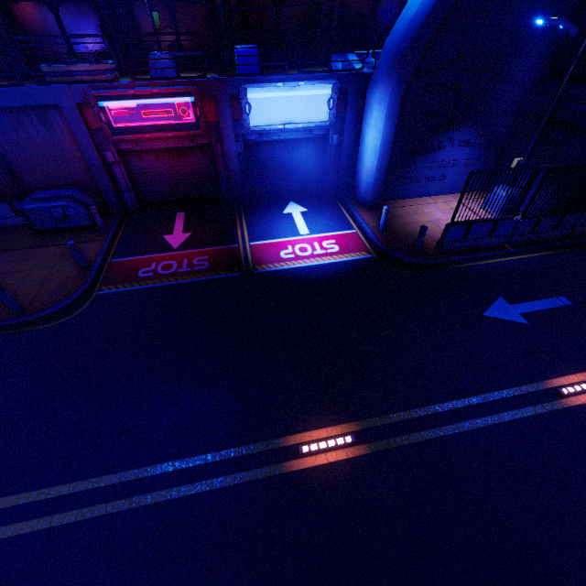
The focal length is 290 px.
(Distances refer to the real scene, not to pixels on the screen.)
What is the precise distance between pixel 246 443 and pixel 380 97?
38.5ft

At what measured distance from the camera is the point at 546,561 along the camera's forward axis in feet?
15.7

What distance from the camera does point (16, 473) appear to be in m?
5.79

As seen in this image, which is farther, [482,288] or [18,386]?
[482,288]

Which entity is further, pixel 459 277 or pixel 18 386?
pixel 459 277

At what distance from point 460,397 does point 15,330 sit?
1206cm

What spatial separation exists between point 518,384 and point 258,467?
6361 millimetres

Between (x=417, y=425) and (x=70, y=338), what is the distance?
9.27 meters

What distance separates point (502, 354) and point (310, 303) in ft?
17.3

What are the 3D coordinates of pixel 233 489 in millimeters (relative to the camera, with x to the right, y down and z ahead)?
(-1136, 3721, 5551)

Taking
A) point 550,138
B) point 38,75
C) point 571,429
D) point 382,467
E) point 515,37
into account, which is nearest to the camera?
point 382,467

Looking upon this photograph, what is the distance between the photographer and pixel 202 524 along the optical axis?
518 cm

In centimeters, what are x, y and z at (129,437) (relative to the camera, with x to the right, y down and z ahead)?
(-349, 308, 626)

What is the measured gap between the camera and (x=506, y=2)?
9.41 m

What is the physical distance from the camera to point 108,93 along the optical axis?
32.6 feet

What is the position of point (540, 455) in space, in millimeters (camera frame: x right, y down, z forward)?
(4996, 3278, 5910)

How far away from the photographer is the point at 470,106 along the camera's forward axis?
1140 centimetres

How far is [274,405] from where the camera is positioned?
674 cm

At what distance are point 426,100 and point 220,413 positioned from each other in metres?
12.7

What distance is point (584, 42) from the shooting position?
8.87 metres

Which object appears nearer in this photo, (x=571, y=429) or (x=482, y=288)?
(x=571, y=429)

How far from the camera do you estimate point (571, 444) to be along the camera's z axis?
6055 millimetres

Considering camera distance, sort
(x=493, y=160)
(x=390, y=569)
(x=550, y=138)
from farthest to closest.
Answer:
(x=493, y=160) → (x=550, y=138) → (x=390, y=569)
